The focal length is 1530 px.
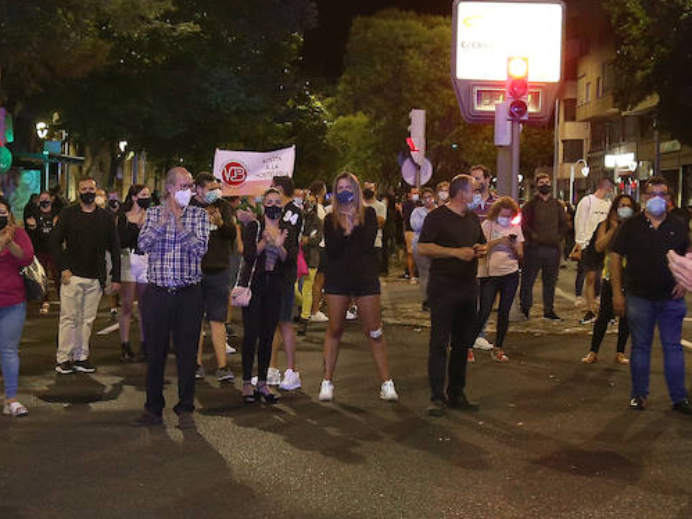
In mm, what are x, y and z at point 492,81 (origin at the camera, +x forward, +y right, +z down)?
(35863, 3426, -4177)

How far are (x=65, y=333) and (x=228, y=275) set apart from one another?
1853 mm

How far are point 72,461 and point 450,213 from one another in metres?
4.20

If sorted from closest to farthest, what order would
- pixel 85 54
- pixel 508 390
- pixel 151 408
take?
1. pixel 151 408
2. pixel 508 390
3. pixel 85 54

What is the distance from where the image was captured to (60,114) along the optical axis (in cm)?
3844

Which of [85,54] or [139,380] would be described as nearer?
[139,380]

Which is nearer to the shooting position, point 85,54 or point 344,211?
point 344,211

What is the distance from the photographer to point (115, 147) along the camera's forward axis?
45.4 meters

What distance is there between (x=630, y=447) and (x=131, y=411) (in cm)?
393

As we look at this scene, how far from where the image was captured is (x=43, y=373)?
1465 centimetres

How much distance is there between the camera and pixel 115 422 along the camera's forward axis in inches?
454

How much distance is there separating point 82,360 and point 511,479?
21.2ft

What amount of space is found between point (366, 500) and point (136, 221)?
26.4 ft

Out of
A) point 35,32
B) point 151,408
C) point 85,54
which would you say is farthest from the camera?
point 85,54

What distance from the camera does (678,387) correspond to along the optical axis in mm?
12771

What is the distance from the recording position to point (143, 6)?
25.7 m

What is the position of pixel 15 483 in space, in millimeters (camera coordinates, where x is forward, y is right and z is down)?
(8977, -1955, 1325)

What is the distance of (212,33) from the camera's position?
3767 centimetres

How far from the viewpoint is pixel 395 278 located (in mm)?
35522

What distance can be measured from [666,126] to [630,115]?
35.7 meters

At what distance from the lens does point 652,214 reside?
13003 mm

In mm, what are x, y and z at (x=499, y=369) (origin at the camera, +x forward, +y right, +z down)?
(15714, 1561, 1121)
